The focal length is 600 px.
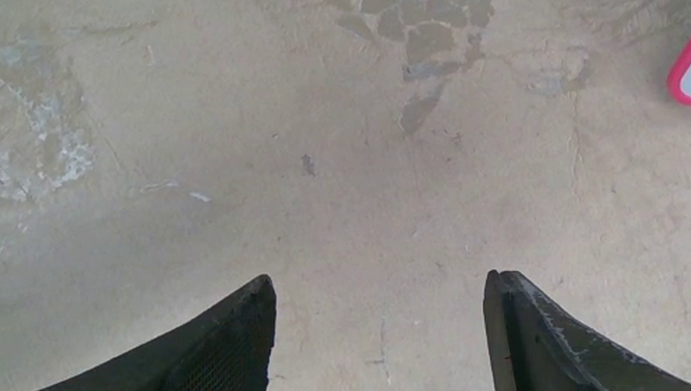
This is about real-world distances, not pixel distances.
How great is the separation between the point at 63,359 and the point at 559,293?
0.785 ft

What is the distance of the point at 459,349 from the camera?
0.986 ft

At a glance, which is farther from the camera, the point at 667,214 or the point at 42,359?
the point at 667,214

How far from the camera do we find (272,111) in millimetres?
306

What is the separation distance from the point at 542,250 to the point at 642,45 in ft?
0.460

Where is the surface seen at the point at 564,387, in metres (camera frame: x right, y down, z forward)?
(0.032, 0.028, 0.084)

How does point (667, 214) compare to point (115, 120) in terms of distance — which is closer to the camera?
point (115, 120)

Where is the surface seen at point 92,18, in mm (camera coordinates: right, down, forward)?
(-120, -85, 302)

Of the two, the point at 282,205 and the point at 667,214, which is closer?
the point at 282,205

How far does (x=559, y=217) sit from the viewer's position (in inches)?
12.42

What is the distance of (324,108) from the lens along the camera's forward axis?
309 millimetres

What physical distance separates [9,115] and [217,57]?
0.096 m

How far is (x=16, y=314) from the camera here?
0.927 ft

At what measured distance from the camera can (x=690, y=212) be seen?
1.064ft

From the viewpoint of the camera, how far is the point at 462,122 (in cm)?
31.6

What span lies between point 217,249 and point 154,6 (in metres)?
0.124

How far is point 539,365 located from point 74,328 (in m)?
0.240

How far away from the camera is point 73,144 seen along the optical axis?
0.964 feet

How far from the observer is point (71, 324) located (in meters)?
0.284

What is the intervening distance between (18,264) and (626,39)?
13.22 inches

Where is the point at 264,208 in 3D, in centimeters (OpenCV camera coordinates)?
(-3.8, 0.6, 29.9)
